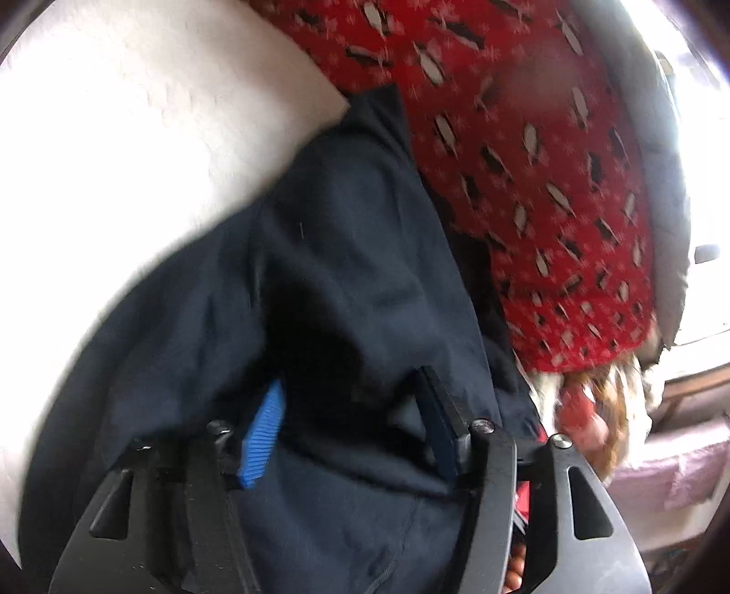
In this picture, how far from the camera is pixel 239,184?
14.4cm
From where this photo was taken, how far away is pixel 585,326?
37.3cm
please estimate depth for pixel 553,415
61.4cm
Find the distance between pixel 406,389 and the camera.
12.1cm
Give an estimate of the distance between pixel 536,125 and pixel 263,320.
31.8cm
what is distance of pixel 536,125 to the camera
20.7cm
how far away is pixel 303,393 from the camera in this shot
11.8cm
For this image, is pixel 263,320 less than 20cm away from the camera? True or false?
True
